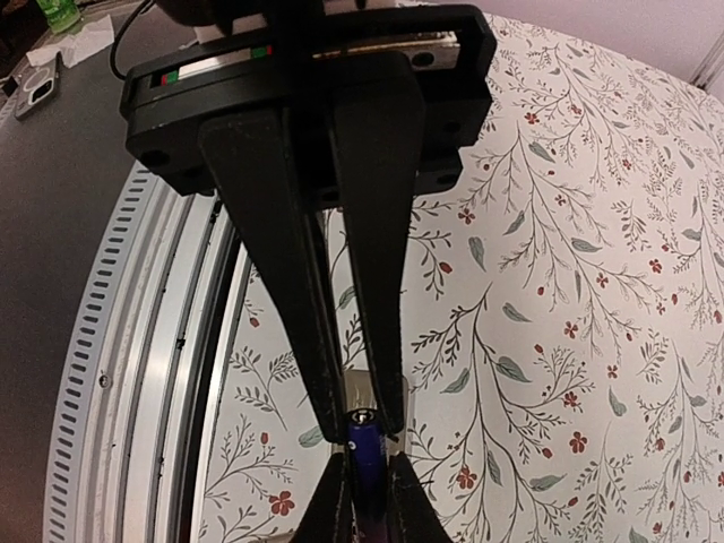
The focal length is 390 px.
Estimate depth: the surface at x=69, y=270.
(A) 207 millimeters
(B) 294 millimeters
B
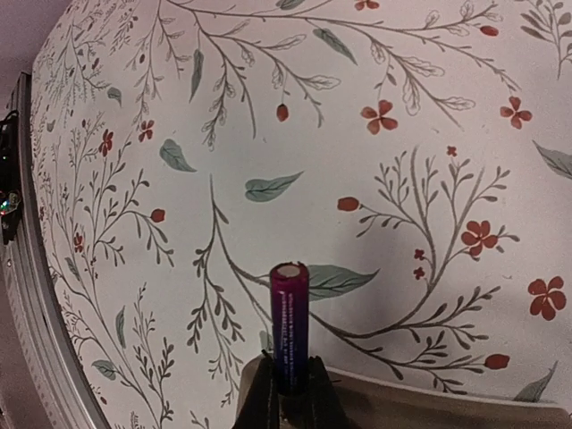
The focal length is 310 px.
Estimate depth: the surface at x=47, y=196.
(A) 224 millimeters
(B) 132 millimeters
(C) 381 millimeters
A
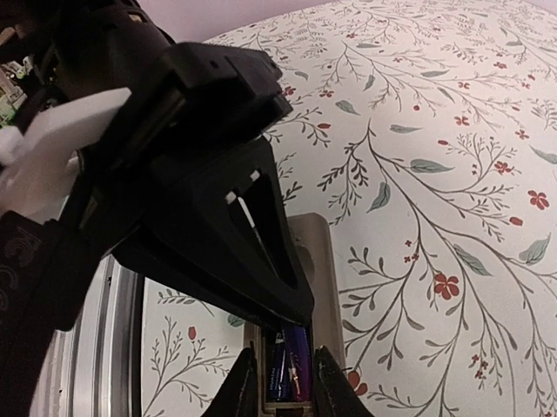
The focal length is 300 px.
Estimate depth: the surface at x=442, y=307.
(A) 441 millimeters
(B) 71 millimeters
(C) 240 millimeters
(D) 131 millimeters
D
